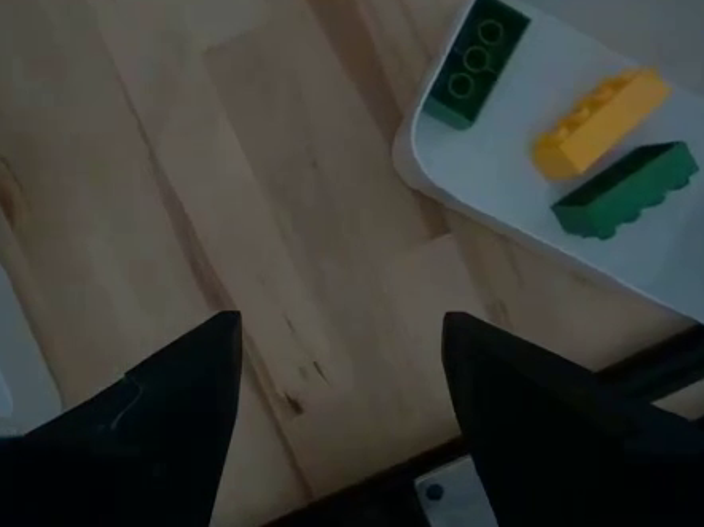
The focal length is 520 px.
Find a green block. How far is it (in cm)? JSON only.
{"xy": [631, 187], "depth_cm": 26.6}
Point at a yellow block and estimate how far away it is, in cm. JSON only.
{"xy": [614, 110], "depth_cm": 26.3}
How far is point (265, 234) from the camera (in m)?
0.30
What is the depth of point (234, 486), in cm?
30.5
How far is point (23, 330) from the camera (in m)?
0.29
